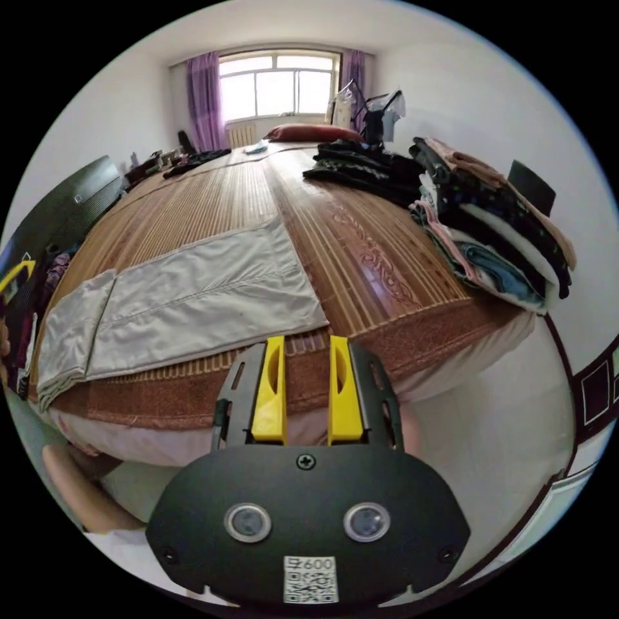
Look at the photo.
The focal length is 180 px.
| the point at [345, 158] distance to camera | 48.9 cm |
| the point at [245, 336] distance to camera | 22.3 cm |
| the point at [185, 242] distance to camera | 35.5 cm |
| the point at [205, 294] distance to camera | 26.2 cm |
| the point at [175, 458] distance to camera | 14.9 cm |
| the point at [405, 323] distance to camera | 22.6 cm |
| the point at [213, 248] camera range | 33.0 cm |
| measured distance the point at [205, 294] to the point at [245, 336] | 11.2 cm |
